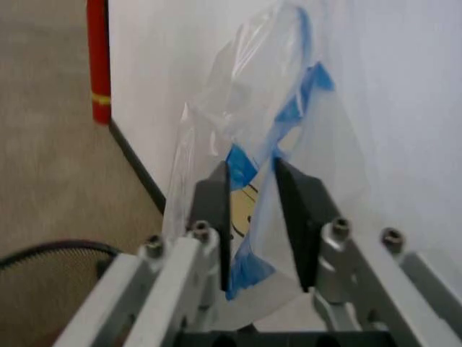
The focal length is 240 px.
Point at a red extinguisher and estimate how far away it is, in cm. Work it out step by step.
Position in the image: (98, 61)
Edges: (89, 62), (109, 61)
Apparent size = √((109 - 89)² + (62 - 61)²) = 20 px
Real size ≈ 8.3 cm
Distance from the camera = focal length × real size / apparent size = 240 × 8.3 / 20 = 99.6 cm
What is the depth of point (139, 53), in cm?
71.4
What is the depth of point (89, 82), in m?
1.283
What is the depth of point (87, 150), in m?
0.892
